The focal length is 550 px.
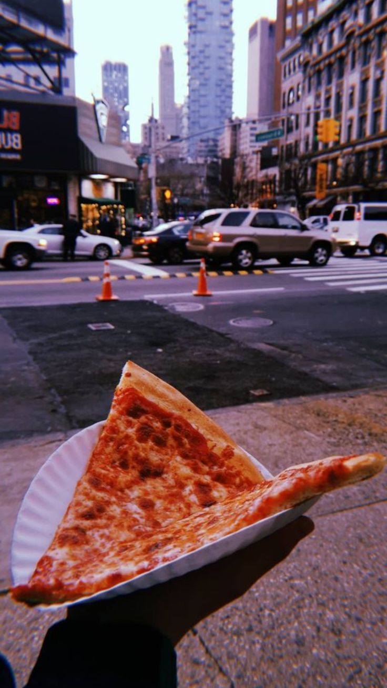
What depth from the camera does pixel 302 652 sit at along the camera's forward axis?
2115mm

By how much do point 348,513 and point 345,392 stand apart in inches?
102

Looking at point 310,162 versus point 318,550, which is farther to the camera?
point 310,162

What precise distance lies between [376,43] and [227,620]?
6161 cm

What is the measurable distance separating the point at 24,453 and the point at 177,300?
8207 mm

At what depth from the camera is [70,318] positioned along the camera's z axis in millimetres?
9734

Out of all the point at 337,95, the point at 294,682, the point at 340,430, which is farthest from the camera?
the point at 337,95

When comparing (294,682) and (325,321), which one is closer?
(294,682)

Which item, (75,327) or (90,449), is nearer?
(90,449)

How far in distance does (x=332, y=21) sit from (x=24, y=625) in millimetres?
71665

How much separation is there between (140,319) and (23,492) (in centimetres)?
646

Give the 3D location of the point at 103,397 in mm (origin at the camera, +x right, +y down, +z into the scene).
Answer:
(-876, 519, 5387)

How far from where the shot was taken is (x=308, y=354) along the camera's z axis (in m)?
7.32

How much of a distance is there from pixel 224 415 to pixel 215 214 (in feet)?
47.7

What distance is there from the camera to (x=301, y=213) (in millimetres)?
61156

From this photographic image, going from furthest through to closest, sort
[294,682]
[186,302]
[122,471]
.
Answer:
[186,302]
[294,682]
[122,471]

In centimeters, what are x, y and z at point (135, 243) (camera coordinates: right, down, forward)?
(-243, -420, 2314)

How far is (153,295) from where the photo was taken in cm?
1277

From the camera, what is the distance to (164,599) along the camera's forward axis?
2.79ft

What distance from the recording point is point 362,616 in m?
2.31

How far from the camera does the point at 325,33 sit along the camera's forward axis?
2506 inches

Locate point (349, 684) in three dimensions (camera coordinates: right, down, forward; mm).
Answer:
(556, 1211, 1972)

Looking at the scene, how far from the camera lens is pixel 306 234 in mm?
19328
